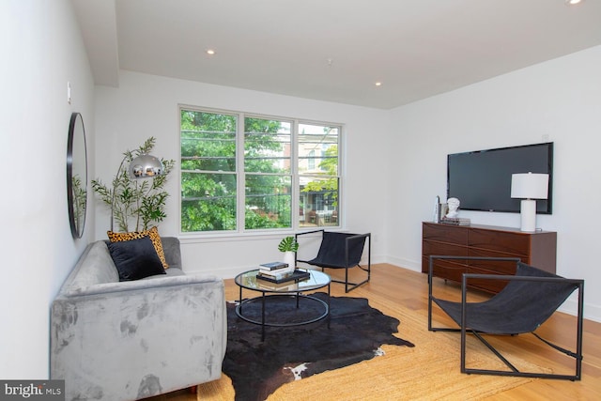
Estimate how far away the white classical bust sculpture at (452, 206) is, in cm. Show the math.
Endpoints: (454, 197), (451, 218)
Physical span ~ 28.5 cm
Apparent span = sqrt((454 - 451)**2 + (218 - 197)**2) = 21 px
Focal length ~ 350 px
Distance from the camera = focal length * physical span / apparent span = 350 * 28.5 / 21 = 475.0 cm
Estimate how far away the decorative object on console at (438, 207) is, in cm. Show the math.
Endpoints: (439, 195), (437, 223)
Physical span ~ 37.9 cm
Apparent span = sqrt((439 - 437)**2 + (223 - 195)**2) = 28 px
Distance from the camera = focal length * physical span / apparent span = 350 * 37.9 / 28 = 473.8 cm
